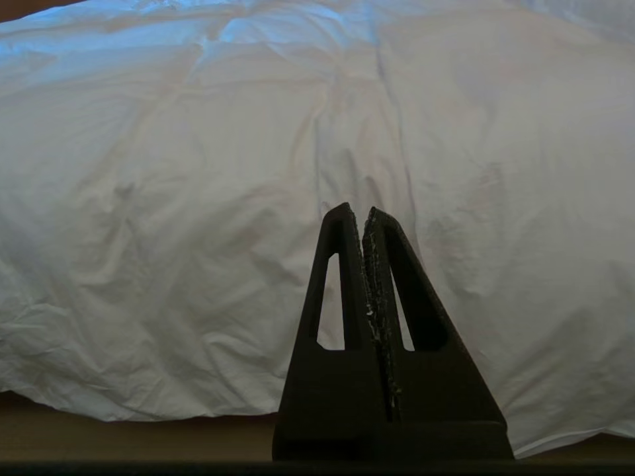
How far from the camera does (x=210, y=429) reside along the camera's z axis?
880 mm

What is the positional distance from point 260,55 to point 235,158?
0.409 metres

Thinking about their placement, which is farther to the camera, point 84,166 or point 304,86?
point 304,86

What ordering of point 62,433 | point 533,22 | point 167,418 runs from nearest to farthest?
point 167,418, point 533,22, point 62,433

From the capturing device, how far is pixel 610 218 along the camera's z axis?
0.468 meters

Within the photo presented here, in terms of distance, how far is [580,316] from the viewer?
0.489 meters

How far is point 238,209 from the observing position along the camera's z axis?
0.555 metres

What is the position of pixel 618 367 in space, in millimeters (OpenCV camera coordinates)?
(362, 155, 495)

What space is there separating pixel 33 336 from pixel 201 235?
0.283 metres

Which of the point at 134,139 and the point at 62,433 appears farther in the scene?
the point at 62,433

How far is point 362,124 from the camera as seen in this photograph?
0.567 meters

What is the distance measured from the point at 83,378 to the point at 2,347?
0.172m

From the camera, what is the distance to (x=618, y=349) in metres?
0.486

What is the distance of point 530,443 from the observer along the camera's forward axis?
587 mm

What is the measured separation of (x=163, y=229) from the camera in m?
0.572

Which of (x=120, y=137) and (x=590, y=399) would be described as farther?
(x=120, y=137)

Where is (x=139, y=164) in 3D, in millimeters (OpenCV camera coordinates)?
(-241, -100, 589)

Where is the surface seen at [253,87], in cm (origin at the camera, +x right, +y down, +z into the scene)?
(-10.6, -24.8, 70.9)

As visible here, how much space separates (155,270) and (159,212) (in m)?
0.080

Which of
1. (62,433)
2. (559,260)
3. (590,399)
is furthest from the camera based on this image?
(62,433)

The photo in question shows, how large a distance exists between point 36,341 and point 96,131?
0.309 m

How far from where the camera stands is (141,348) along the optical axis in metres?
0.628

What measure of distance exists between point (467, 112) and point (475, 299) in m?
0.242
